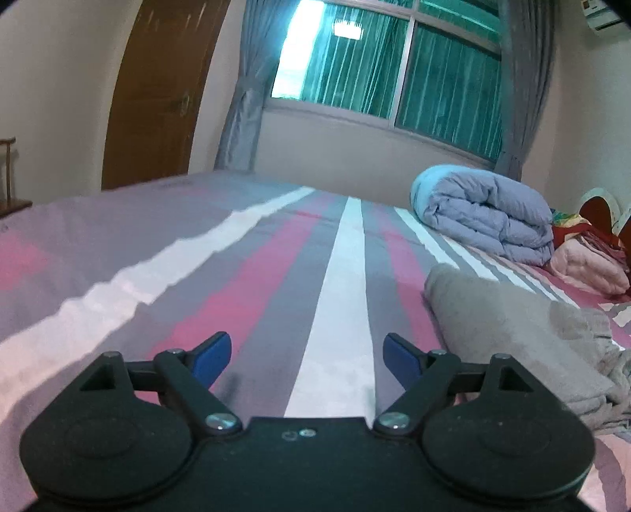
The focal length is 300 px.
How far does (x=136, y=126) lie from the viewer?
1665 millimetres

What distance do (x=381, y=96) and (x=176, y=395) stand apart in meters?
1.93

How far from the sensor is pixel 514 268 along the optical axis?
701 millimetres

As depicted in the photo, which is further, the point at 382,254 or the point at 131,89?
the point at 131,89

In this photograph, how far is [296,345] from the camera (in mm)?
212

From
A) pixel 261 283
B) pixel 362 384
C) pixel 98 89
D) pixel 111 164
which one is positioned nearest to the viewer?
pixel 362 384

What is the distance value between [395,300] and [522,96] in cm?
192.9

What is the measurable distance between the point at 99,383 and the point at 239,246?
1.119ft

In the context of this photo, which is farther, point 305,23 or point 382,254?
point 305,23

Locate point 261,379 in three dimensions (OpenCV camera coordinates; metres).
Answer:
(-0.029, 0.070, 0.171)

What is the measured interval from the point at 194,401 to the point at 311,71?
1979mm

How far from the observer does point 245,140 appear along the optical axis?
1580 mm

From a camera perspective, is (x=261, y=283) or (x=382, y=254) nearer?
(x=261, y=283)

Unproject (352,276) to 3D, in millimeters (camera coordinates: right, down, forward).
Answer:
(57, 14, 380)

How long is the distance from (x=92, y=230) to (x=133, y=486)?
423 millimetres

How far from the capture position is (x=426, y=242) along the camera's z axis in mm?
697

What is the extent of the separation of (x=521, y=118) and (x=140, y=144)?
2.58m

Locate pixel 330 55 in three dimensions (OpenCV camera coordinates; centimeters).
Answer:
(13.8, -134.8, 152.4)

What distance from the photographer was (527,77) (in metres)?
1.20

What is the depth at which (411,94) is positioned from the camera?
154.5 cm

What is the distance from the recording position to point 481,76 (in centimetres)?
142.2

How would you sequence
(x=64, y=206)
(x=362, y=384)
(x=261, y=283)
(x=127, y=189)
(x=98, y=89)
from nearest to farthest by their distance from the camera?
(x=362, y=384) < (x=261, y=283) < (x=64, y=206) < (x=127, y=189) < (x=98, y=89)

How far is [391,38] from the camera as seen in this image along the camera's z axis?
142.5 cm
